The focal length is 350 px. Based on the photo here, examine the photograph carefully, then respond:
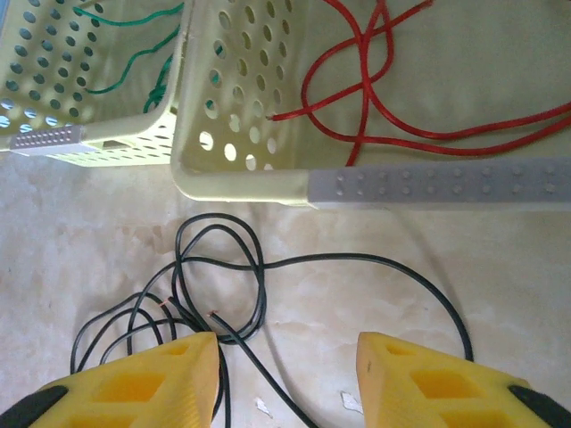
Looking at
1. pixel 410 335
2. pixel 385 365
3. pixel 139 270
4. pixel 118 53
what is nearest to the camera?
pixel 385 365

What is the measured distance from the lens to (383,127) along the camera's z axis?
0.609ft

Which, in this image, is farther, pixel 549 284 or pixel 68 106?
pixel 68 106

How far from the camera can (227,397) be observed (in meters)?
0.203

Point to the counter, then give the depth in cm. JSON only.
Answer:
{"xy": [500, 259], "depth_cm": 15.1}

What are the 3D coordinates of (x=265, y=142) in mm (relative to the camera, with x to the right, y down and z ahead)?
(-11, -41, 190)

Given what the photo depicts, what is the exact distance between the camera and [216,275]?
226mm

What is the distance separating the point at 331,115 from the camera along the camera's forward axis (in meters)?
0.203

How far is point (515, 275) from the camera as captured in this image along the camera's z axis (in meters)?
0.148

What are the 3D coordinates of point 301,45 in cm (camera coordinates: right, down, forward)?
(1.0, -10.9, 21.9)

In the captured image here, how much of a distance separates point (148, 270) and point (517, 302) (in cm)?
22.8

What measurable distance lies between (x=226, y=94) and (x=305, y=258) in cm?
9.5

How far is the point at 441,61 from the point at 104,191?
274mm

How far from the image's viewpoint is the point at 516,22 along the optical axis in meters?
0.163

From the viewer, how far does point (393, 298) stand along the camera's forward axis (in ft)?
0.558

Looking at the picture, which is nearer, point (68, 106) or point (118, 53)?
point (68, 106)

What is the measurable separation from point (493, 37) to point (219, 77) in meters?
0.132

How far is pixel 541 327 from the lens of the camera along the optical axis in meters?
0.140
